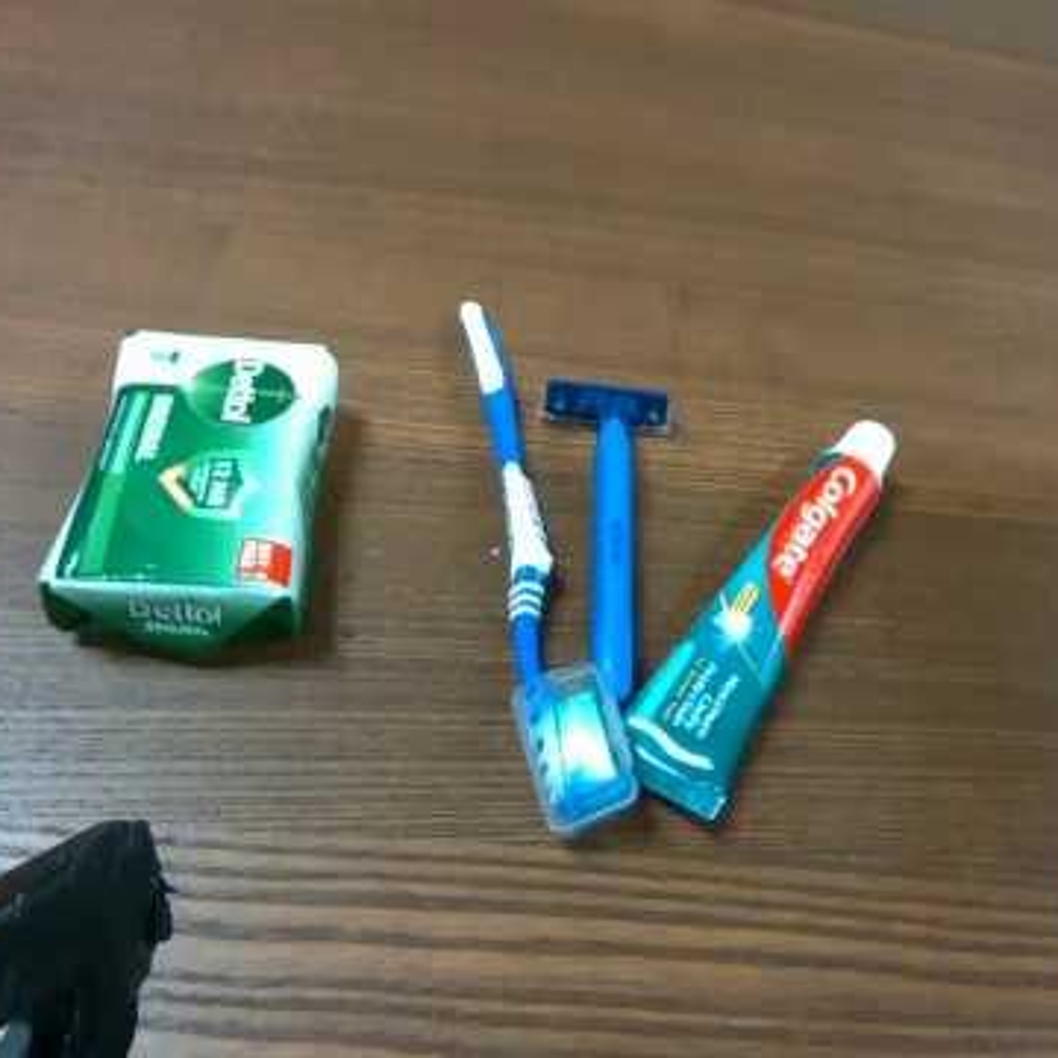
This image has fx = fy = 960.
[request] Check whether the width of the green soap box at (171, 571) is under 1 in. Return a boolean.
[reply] false
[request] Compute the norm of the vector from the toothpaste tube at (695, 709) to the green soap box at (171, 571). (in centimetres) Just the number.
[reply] 12.7
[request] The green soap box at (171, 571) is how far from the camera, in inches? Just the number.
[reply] 8.5
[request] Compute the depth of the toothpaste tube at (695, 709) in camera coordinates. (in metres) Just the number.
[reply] 0.236
